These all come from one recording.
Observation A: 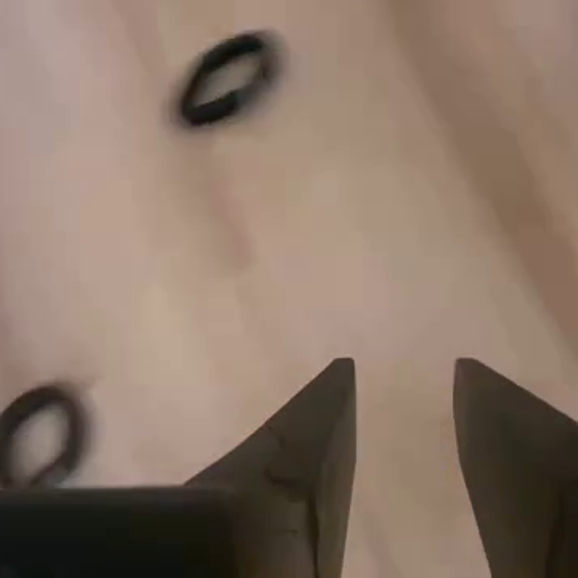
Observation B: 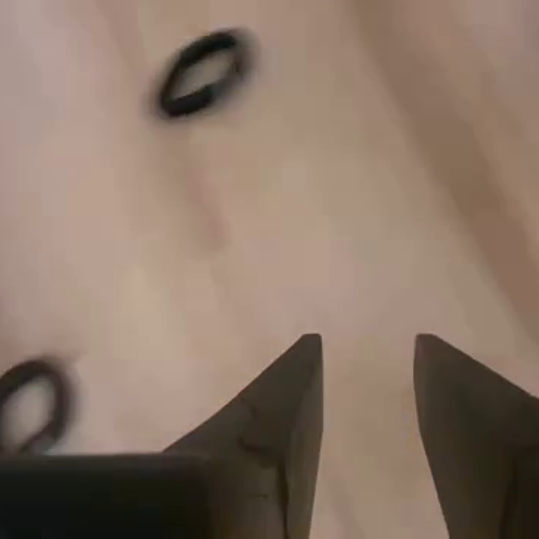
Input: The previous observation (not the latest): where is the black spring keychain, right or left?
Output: Left.
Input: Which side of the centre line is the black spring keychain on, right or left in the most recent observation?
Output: Left.
